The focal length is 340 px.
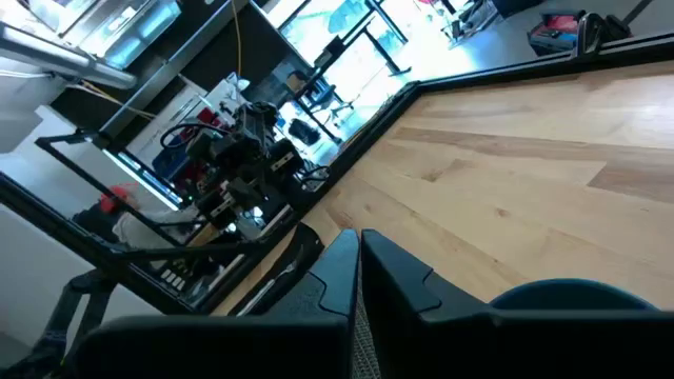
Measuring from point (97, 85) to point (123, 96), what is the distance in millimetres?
304

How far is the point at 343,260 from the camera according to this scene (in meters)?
0.081

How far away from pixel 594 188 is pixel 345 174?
531mm

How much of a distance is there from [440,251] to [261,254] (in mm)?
543

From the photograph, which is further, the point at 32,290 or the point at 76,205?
the point at 76,205

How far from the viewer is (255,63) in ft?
14.261

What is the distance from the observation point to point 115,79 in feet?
12.715

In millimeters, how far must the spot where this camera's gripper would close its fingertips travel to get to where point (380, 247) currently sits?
21

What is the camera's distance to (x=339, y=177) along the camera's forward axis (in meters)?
0.789

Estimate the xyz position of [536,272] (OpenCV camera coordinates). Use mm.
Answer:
(155, 64, 261)

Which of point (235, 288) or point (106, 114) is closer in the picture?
point (235, 288)

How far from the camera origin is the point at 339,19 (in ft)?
13.470

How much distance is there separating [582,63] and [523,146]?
13.1 centimetres

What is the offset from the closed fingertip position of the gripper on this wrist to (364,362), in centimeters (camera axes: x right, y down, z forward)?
(1.7, 14.0, 20.3)

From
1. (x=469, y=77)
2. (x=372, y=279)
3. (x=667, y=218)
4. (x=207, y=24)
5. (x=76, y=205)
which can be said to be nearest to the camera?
(x=372, y=279)

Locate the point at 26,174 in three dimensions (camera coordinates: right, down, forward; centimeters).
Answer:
(-318.4, -15.2, 351.4)

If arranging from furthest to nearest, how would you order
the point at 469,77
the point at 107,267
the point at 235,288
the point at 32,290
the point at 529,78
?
the point at 32,290 > the point at 235,288 > the point at 107,267 > the point at 469,77 > the point at 529,78

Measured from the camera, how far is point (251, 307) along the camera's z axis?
585mm

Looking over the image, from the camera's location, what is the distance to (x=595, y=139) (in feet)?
1.017

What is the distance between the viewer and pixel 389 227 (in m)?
0.459

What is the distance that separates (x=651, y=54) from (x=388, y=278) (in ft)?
1.357

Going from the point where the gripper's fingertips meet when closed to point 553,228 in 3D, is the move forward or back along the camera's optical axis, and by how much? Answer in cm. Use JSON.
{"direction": "forward", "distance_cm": 16.8}

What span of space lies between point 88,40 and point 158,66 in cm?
75.5

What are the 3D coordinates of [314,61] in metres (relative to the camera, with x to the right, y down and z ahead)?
(-0.245, -1.551, 4.168)

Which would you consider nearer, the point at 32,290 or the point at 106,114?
the point at 32,290

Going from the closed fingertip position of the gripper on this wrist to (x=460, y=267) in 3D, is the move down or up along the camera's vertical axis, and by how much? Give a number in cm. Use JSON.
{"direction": "down", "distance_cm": 5.5}

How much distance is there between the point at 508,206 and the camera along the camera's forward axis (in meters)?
0.331
